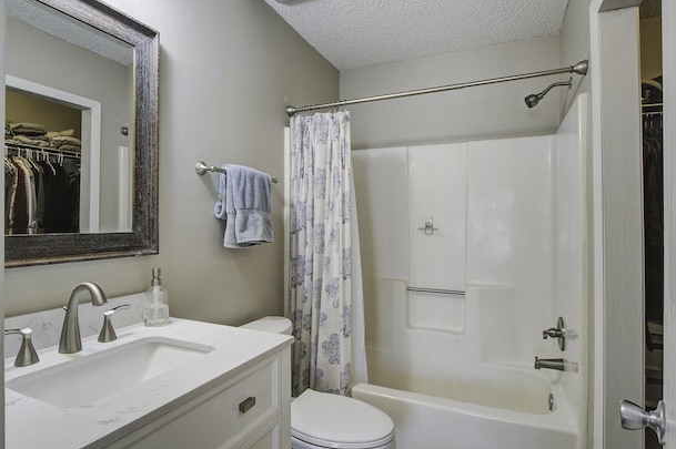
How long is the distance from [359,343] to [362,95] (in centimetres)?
189

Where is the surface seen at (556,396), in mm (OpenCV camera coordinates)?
(1096, 862, 1796)

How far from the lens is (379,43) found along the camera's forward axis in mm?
2443

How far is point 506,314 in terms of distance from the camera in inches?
88.5

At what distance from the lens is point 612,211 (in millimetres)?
1140

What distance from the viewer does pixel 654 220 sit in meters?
1.54

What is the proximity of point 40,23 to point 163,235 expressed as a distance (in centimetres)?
74

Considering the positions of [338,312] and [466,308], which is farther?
[466,308]

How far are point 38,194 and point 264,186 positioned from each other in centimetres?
88

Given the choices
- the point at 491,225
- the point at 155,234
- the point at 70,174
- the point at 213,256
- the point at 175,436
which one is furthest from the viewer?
the point at 491,225

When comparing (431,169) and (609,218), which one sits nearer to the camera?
(609,218)

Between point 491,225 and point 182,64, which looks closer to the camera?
point 182,64

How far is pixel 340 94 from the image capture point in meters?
2.93

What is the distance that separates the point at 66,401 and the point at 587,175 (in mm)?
1851

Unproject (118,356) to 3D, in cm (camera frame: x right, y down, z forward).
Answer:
(-64, 39, 105)

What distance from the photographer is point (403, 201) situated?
2.53m

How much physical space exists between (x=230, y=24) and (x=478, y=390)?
250cm

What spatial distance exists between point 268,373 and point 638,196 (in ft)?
4.08

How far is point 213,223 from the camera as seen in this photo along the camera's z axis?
5.32 feet

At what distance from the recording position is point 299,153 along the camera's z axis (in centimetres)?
212

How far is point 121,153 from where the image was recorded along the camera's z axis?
4.08 feet

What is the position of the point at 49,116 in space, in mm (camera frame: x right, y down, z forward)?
(-840, -313, 1041)

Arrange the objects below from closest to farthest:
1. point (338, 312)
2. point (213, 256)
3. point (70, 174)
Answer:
1. point (70, 174)
2. point (213, 256)
3. point (338, 312)
